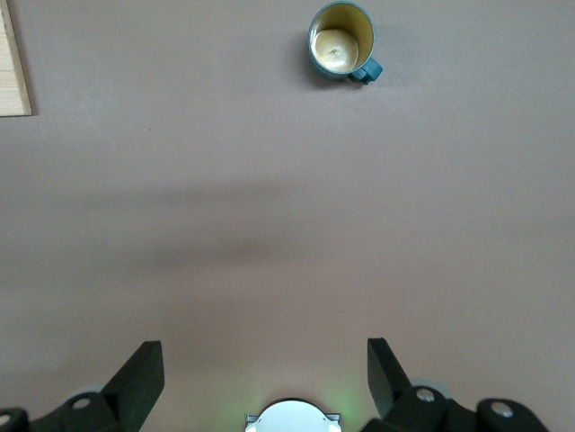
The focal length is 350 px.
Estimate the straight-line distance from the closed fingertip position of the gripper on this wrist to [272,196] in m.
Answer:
0.42

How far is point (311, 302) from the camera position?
62.2 centimetres

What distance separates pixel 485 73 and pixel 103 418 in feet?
2.00

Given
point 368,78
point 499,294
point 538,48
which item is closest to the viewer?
point 368,78

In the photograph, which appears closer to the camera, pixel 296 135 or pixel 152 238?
pixel 296 135

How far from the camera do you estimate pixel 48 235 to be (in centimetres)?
60.6

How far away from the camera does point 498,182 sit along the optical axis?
1.829ft

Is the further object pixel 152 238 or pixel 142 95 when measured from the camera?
pixel 152 238

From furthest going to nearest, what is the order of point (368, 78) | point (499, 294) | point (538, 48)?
point (499, 294) → point (538, 48) → point (368, 78)

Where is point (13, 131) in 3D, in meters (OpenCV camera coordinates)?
(-0.451, -0.139, 0.561)

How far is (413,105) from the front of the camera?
0.53m

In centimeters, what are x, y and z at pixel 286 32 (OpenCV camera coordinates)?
(-0.5, -27.3, 51.2)

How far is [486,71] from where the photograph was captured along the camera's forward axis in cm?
51.6

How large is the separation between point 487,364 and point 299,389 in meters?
0.36

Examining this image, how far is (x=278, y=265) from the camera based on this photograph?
1.988ft

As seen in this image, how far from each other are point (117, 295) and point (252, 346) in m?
0.27

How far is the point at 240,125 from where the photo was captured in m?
0.55

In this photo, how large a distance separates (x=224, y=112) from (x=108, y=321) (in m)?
0.44

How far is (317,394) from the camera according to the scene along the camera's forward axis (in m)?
0.67

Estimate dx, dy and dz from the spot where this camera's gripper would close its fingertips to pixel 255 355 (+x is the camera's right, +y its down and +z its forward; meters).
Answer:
(-0.054, 0.200, 0.491)

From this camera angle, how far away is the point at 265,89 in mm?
533

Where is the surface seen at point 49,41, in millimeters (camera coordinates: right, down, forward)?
(-365, -267, 524)

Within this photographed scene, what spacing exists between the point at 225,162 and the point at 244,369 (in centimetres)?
39.3

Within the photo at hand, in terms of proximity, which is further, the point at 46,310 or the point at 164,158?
the point at 46,310

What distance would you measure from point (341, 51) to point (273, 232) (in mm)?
302

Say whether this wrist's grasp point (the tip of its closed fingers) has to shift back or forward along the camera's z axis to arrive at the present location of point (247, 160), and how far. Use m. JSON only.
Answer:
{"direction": "forward", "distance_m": 0.398}

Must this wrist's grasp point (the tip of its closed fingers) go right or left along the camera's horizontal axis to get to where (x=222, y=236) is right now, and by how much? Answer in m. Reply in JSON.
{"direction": "left", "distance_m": 0.104}
